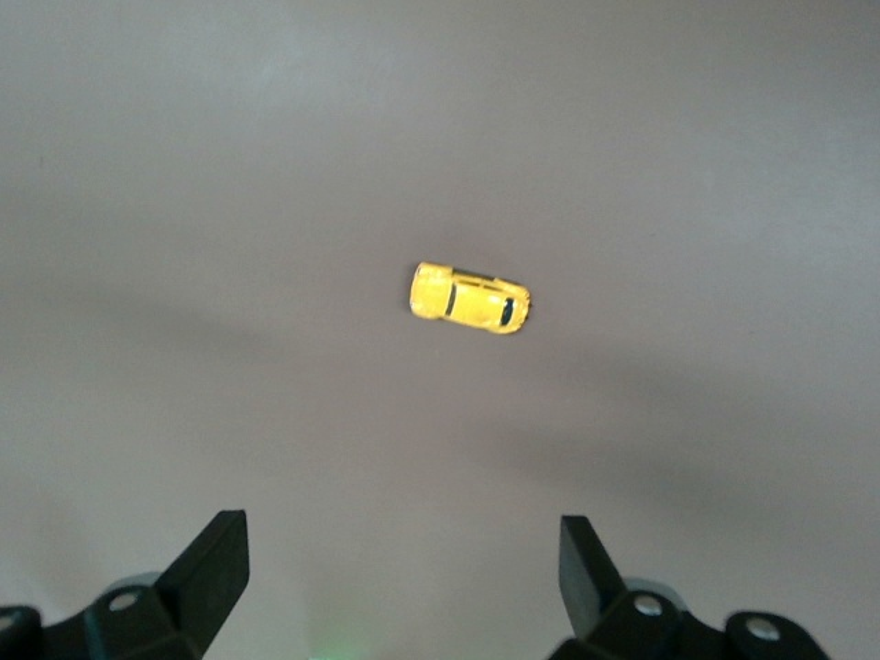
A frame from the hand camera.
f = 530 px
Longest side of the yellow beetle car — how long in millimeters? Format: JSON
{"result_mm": 105}
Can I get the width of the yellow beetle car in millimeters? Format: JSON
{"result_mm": 45}
